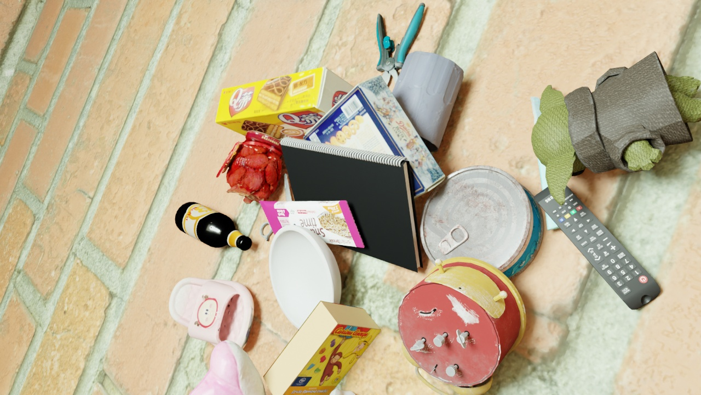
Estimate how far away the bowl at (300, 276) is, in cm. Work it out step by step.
Edge pixels: (298, 226), (298, 328)
Actual size ≈ 14.1 cm
Size in the image = 328 - 226 = 102 px
Focal length ≈ 500 px
Distance = focal length × actual size / size in the image = 500 × 14.1 / 102 = 69.1 cm
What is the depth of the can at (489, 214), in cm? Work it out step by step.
Edge pixels: (420, 221), (543, 221)
Actual size ≈ 13.9 cm
Size in the image = 543 - 420 = 123 px
Distance = focal length × actual size / size in the image = 500 × 13.9 / 123 = 56.5 cm
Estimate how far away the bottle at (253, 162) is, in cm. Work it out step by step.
Edge pixels: (278, 140), (244, 200)
Actual size ≈ 11.3 cm
Size in the image = √((278 - 244)² + (200 - 140)²) = 69 px
Distance = focal length × actual size / size in the image = 500 × 11.3 / 69 = 81.9 cm
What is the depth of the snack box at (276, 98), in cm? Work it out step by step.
Edge pixels: (215, 119), (352, 88)
Actual size ≈ 21.9 cm
Size in the image = √((352 - 215)² + (119 - 88)²) = 140 px
Distance = focal length × actual size / size in the image = 500 × 21.9 / 140 = 78.2 cm
